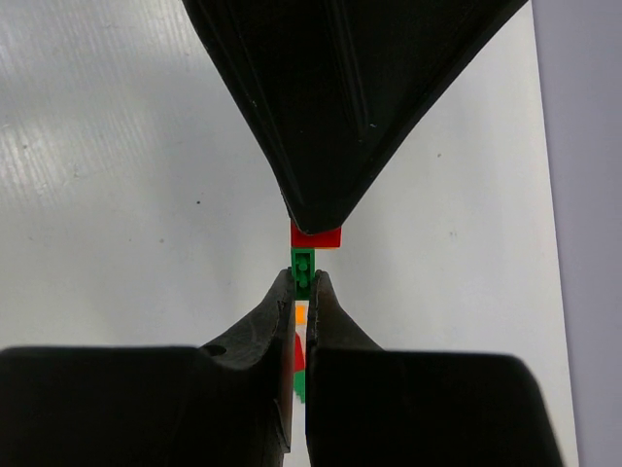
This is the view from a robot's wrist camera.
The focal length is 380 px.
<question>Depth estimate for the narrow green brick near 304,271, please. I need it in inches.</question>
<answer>I'd say 5.2 in.</answer>
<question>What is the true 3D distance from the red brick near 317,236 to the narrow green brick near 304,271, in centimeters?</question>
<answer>Estimated: 1.9 cm.</answer>
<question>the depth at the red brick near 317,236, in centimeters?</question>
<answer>About 12.0 cm from the camera.</answer>
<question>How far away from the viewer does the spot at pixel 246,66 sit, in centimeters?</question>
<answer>7.7 cm or so.</answer>
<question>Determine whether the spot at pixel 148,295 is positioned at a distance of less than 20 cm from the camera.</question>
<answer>No.</answer>
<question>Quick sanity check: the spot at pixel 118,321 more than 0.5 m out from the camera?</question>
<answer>No.</answer>
